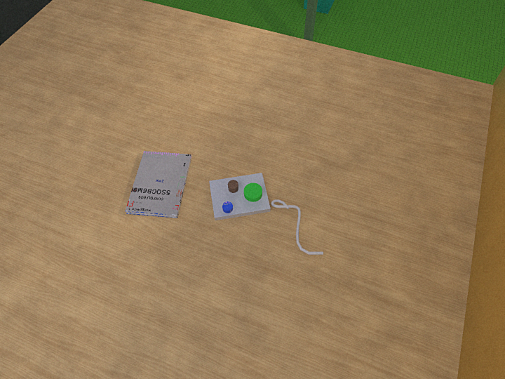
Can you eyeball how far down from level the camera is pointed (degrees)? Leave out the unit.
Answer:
57
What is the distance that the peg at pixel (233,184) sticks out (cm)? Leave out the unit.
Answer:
1.9
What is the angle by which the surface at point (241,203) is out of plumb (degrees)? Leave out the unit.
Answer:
90
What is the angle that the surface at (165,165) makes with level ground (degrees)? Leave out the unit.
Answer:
0
